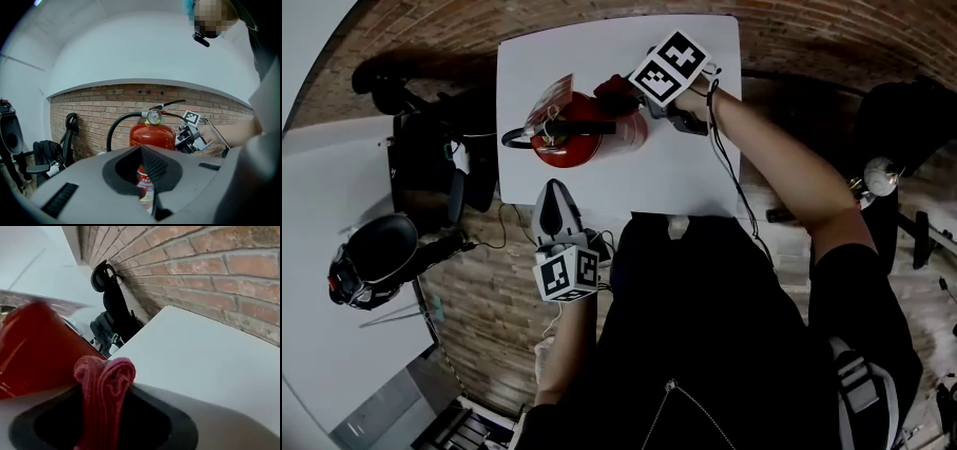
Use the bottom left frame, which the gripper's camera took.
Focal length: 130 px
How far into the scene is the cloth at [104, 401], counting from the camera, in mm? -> 90
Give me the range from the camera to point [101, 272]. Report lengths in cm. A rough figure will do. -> 77
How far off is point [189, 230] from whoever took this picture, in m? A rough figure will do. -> 0.25
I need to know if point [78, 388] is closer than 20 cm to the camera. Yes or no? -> Yes
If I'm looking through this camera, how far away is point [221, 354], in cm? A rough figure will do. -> 38
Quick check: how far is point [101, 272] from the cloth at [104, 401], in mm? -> 860
